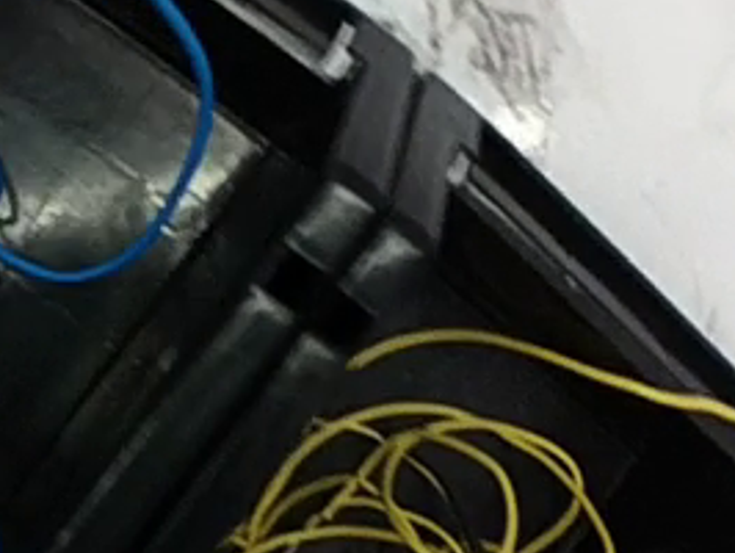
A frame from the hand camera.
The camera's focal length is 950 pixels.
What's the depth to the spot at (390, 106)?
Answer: 0.160 m
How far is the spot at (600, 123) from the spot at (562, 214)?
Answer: 0.051 m
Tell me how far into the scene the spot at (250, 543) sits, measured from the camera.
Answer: 0.204 m
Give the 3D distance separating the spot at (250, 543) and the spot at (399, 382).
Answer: 0.049 m
